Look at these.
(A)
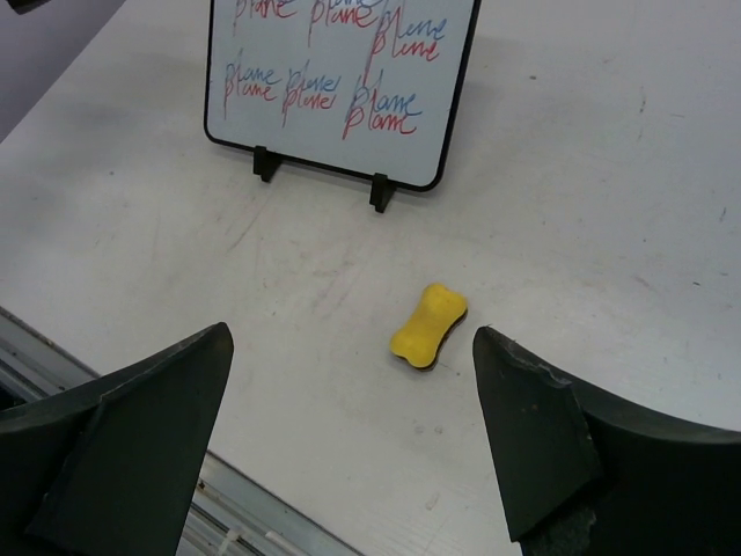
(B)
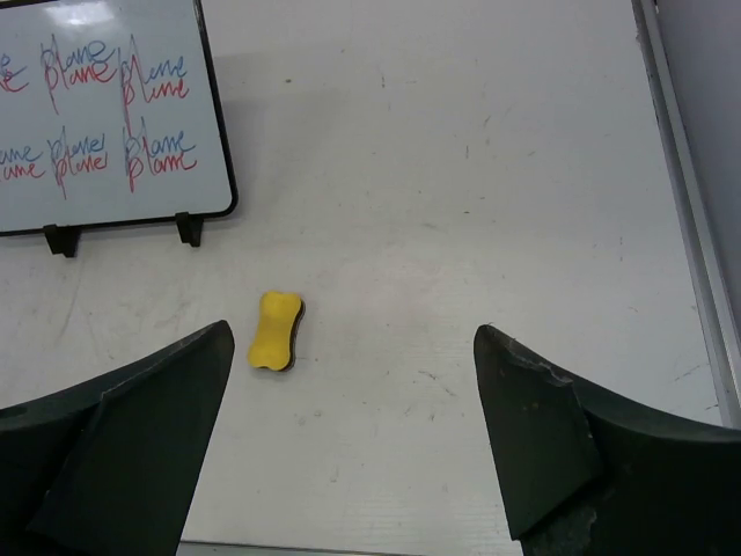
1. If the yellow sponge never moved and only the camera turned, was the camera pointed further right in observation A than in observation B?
no
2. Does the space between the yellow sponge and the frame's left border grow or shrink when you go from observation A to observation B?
shrink
